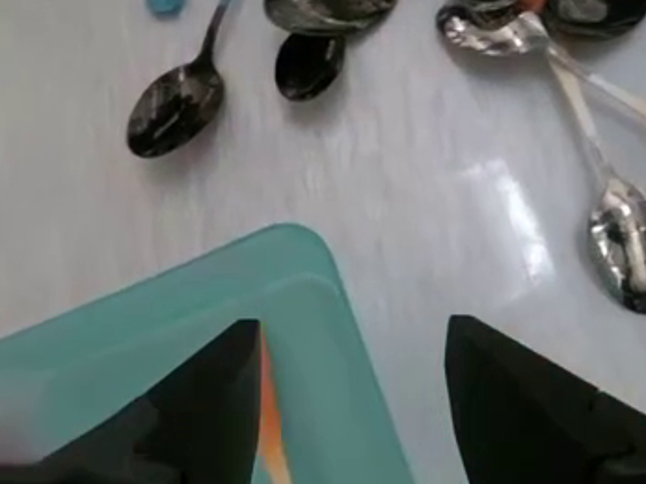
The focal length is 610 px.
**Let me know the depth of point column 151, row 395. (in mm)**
75 mm.

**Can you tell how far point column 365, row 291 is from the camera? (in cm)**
28.0 cm.

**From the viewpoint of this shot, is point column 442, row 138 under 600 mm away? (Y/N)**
Y.

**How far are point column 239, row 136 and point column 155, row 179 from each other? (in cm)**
4.9 cm.

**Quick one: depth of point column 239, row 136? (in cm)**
30.5 cm.

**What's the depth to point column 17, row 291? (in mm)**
312 mm.

